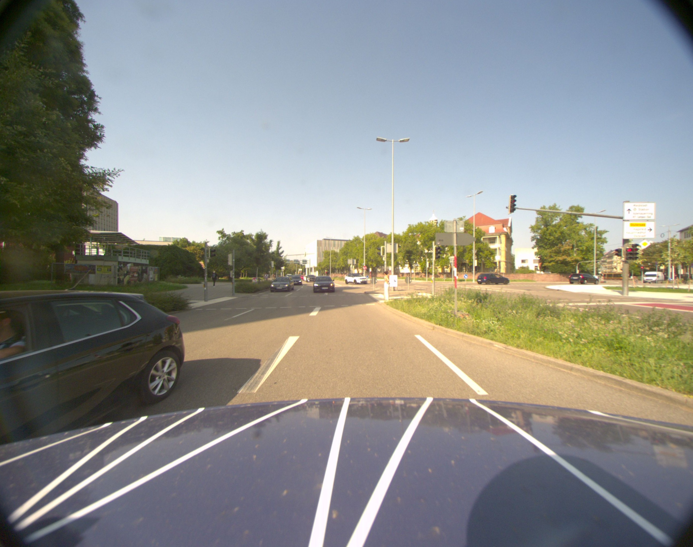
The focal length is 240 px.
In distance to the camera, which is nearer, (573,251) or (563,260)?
(563,260)

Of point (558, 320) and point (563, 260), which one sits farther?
point (563, 260)

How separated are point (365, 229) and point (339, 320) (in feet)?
109

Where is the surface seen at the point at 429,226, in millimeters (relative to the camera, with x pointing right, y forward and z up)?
(25542, 76005, 15628)

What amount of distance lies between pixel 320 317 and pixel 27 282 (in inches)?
1242

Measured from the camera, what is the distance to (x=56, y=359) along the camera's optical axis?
2070 millimetres

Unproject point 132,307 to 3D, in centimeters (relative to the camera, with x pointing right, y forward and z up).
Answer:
(-284, 321, -41)

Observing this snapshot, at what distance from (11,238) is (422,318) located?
1056 centimetres

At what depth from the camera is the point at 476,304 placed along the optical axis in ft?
28.0

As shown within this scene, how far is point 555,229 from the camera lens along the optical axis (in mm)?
71785

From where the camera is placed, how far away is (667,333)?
5.08 meters

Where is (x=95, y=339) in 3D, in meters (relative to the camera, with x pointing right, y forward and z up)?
(-2.98, 2.88, -0.75)

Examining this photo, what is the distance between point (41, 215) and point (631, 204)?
2762 cm

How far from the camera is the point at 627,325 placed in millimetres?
5295

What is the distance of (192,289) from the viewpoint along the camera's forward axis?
75.9 feet

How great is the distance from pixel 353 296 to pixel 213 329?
10.8m

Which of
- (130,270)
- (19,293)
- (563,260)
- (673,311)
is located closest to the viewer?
(673,311)

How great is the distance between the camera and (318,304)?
529 inches

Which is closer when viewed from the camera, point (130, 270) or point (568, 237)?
point (130, 270)

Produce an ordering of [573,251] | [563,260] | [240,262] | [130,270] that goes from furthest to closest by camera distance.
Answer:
[573,251]
[563,260]
[240,262]
[130,270]

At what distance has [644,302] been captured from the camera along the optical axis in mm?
12662

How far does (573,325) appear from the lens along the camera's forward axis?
21.7ft

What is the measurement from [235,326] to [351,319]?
3.95 m
